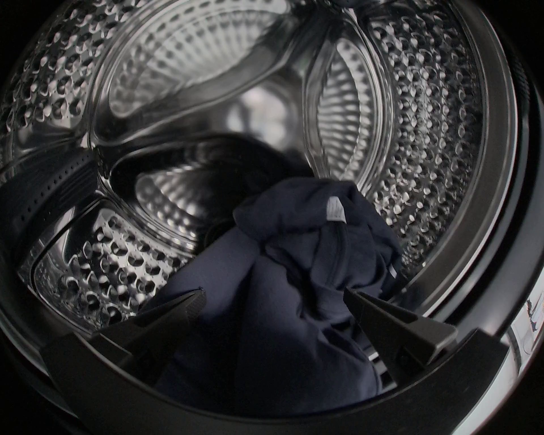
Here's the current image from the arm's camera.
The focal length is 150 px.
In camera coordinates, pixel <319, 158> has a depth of 19.5 cm.
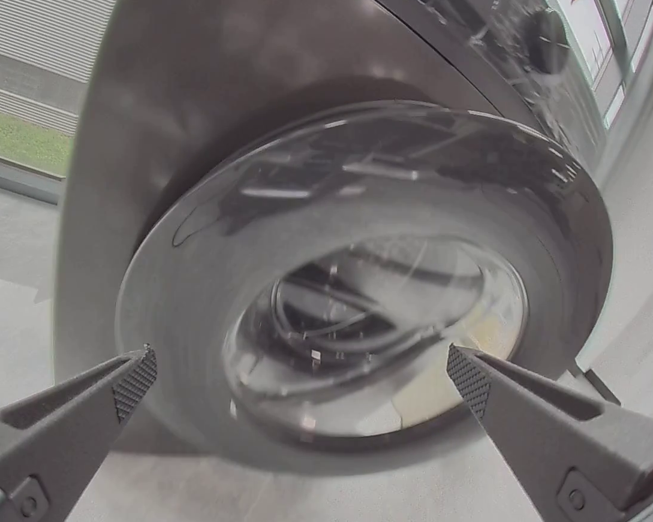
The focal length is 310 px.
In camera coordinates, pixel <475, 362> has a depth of 9.1 cm.
